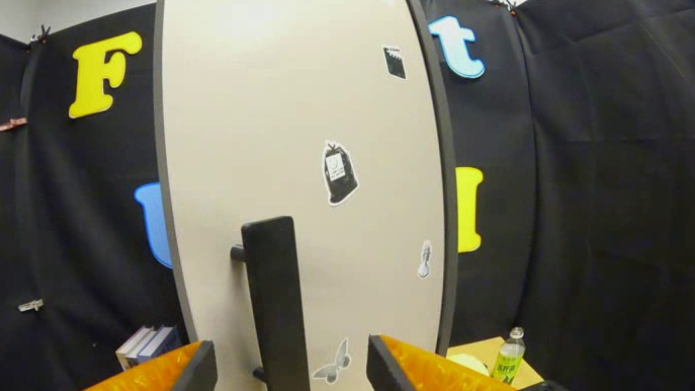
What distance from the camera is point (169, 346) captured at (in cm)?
56.3

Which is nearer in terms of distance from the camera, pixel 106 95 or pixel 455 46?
pixel 106 95

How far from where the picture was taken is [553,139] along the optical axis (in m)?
0.949

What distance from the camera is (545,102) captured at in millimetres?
957

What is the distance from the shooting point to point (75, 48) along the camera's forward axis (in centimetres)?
72.2

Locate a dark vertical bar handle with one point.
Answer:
(275, 313)

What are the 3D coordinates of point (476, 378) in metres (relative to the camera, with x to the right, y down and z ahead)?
(0.051, 0.075, 0.098)

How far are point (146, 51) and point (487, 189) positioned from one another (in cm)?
118.3

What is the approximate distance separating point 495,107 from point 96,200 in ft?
4.255

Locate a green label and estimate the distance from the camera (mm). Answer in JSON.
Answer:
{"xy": [506, 364], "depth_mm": 569}

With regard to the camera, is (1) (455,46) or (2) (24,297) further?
(1) (455,46)

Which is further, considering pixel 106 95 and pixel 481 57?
pixel 481 57

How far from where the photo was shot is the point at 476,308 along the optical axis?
1058 mm

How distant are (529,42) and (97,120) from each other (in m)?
1.484

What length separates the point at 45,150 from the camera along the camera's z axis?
695mm

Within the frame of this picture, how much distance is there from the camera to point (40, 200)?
0.696m

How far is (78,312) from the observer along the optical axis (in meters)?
0.715

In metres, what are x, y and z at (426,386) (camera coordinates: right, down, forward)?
(0.032, 0.076, 0.097)

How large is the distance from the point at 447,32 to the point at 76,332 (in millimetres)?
1697
